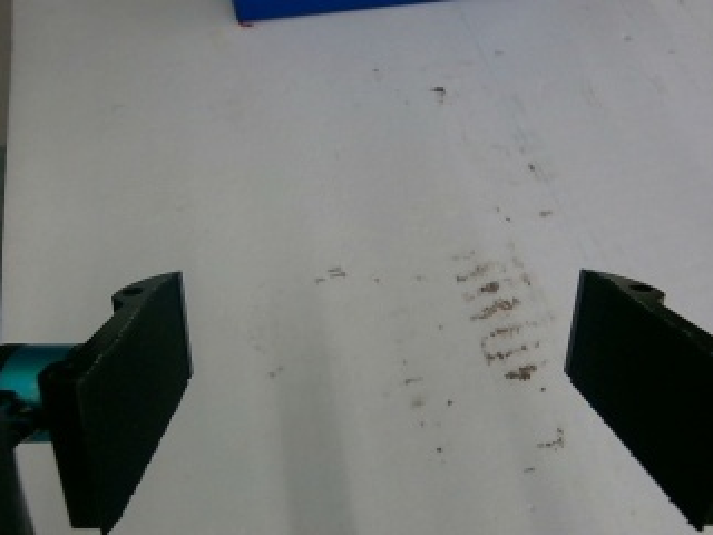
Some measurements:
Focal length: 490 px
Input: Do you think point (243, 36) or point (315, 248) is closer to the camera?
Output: point (315, 248)
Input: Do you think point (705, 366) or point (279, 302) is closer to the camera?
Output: point (705, 366)
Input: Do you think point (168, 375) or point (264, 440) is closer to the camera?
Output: point (168, 375)
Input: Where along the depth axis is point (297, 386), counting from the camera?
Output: about 226 millimeters
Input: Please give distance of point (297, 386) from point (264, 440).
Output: about 28 millimeters
